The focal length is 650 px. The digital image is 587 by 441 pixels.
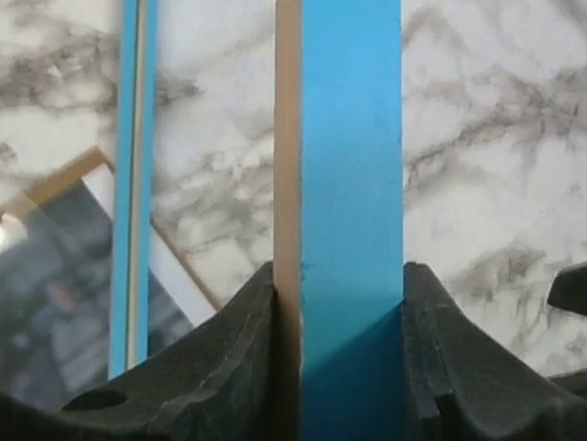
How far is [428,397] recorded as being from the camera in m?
0.07

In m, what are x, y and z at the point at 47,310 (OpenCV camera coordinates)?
(-0.145, 0.053, 0.410)

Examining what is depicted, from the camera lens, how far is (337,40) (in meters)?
0.11

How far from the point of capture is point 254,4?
1.523 ft

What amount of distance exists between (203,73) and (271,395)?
0.37m

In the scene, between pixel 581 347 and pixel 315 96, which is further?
pixel 581 347

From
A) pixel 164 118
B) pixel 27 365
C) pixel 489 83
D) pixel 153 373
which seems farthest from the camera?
pixel 489 83

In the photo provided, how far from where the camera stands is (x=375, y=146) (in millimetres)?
110

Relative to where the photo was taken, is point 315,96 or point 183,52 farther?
point 183,52

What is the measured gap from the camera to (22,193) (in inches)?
16.21

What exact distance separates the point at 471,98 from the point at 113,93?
10.77 inches

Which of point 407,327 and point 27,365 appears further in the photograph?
point 27,365

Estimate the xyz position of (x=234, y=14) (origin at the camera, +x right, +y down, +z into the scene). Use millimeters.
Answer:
(-40, -145, 459)

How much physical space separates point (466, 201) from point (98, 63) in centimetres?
28.7

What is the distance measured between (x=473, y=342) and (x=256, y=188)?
0.37m

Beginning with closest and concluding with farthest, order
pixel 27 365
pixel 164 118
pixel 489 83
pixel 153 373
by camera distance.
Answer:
pixel 153 373 → pixel 27 365 → pixel 164 118 → pixel 489 83

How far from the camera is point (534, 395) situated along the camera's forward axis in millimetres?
73

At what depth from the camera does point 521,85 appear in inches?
20.93

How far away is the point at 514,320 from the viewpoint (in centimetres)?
51.7

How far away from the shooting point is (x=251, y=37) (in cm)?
46.2

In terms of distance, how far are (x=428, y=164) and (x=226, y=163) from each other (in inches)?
6.23

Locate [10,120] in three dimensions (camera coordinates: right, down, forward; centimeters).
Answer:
(-16.9, -6.1, 41.4)

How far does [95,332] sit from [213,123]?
0.503 ft
